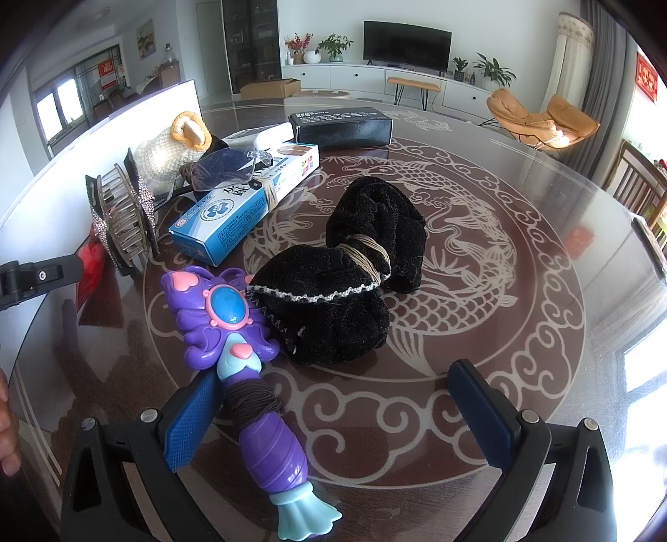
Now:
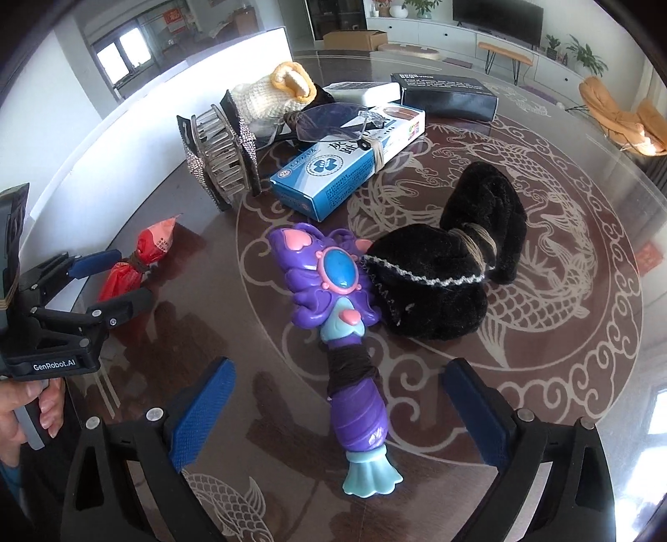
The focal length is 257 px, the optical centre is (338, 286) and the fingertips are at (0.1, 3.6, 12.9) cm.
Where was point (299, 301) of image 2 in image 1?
[189, 341]
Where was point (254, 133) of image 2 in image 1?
[154, 190]
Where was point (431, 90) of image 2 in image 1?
[324, 124]
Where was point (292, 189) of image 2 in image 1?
[187, 236]
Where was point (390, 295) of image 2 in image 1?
[283, 324]
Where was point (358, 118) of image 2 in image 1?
[245, 159]
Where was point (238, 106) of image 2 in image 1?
[139, 163]
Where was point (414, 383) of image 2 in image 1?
[331, 413]
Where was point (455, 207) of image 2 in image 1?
[335, 222]
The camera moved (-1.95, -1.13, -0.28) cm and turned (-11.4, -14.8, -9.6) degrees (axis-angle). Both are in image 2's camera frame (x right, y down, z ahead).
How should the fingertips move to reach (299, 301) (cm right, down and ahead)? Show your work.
Same point in image 1: (189, 341)
Lens distortion: too large to triangulate
Estimated depth: about 10.5 cm
Right of the camera = (x - centre x) * depth / focal length = (299 - 338) * 10.5 / 257 = -1.6 cm
Down from the camera = (y - centre y) * depth / focal length = (301 - 286) * 10.5 / 257 = 0.6 cm
From the fingertips = (right, down, depth) - fingertips = (-1.6, 0.6, 10.5) - (0.1, 3.6, 12.9) = (-1.7, -3.0, -2.4) cm
Between the fingers? no
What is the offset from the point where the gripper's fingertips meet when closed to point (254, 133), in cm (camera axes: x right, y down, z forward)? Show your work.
Same point in image 1: (154, 190)
Lens distortion: too large to triangulate
Estimated depth: about 18.7 cm
Right of the camera: about -7.3 cm
Down from the camera: about -13.4 cm
From the fingertips = (right, down, depth) - fingertips = (-7.3, -13.4, 18.7) - (0.1, 3.6, 12.9) = (-7.4, -17.0, 5.8) cm
Between the fingers? no
